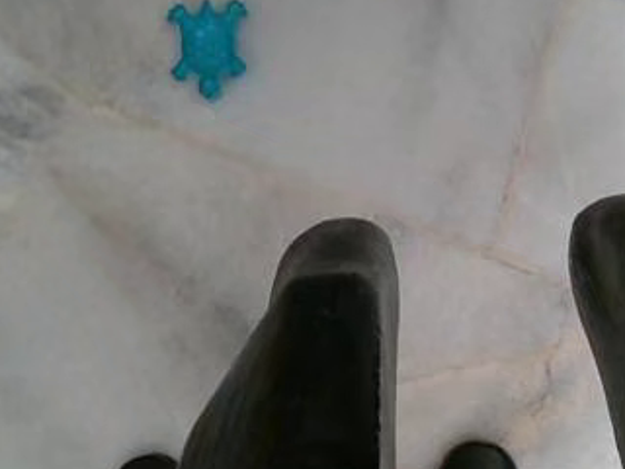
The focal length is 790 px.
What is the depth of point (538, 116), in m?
0.678
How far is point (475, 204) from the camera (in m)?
0.671
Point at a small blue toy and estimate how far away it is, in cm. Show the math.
Position in the image: (209, 32)
Opposite edges: (207, 0), (207, 100)
Size in the image = 100 − 0 = 100 px
Physical size ≈ 9.2 cm
Distance = focal length × physical size / size in the image = 790 × 9.2 / 100 = 72.7 cm
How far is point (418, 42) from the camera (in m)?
0.696
